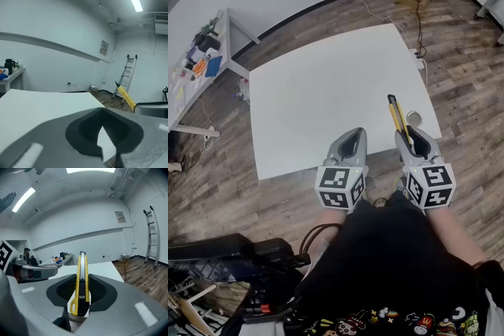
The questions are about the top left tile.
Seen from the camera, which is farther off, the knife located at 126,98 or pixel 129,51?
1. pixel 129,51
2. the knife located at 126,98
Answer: 1.
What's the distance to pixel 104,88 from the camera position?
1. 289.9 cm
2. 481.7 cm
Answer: 1.
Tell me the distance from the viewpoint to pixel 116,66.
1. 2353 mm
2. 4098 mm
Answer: 1.
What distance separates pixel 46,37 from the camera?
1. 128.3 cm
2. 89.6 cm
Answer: 1.
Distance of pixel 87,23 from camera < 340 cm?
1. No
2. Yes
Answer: 2.
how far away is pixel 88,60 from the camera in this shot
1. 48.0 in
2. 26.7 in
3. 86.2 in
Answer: 3.
